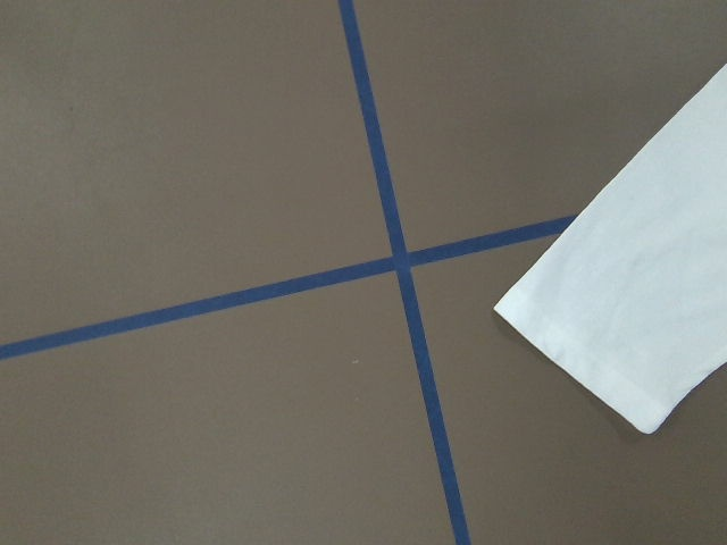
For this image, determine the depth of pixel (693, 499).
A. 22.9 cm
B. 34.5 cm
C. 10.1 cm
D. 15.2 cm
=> B
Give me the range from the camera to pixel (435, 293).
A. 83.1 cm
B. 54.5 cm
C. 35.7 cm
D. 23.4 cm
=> C
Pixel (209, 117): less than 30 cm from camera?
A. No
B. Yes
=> A
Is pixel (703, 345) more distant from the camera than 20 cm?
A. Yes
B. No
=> A
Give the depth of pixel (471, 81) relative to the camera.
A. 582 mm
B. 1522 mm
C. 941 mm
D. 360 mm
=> D
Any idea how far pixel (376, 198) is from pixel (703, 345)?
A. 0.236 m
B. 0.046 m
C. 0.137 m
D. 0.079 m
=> A
